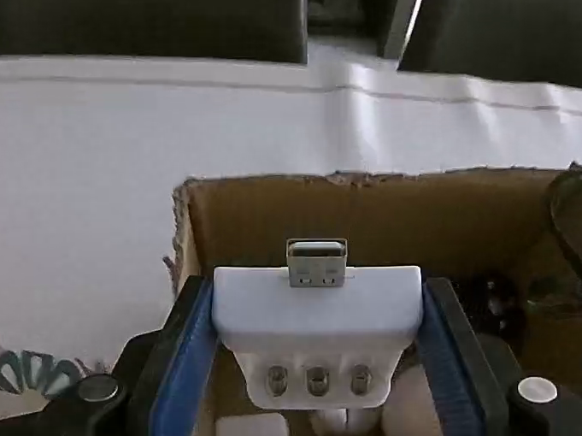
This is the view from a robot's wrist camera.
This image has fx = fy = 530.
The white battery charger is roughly 4 centimeters across.
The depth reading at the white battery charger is 10 centimeters.
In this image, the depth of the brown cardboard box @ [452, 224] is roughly 30 centimeters.
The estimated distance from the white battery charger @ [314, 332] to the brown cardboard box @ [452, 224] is 21 centimeters.
